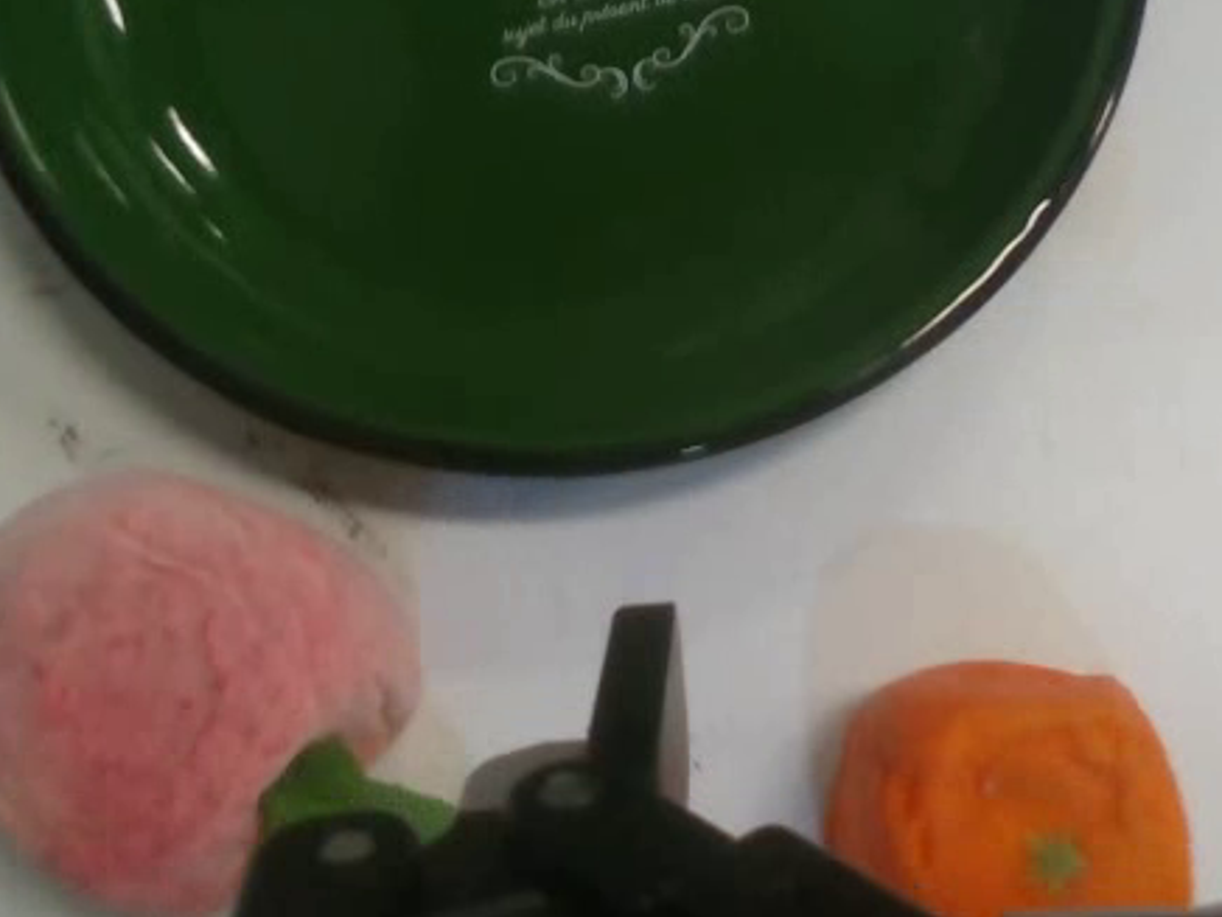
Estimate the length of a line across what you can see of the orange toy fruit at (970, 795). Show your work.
Actual size ≈ 5.9 cm
Edges: (826, 813), (1174, 772)
Apparent size = sqrt((1174 - 826)^2 + (813 - 772)^2) = 350 px
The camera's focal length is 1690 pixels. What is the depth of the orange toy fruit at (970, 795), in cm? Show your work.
Distance = focal length * actual size / apparent size = 1690 * 5.9 / 350 = 28.5 cm
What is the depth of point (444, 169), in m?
0.335
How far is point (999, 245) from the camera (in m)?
0.313
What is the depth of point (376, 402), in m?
0.303
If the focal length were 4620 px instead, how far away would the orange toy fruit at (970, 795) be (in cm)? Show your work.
Distance = focal length * actual size / apparent size = 4620 * 5.9 / 350 = 77.9 cm
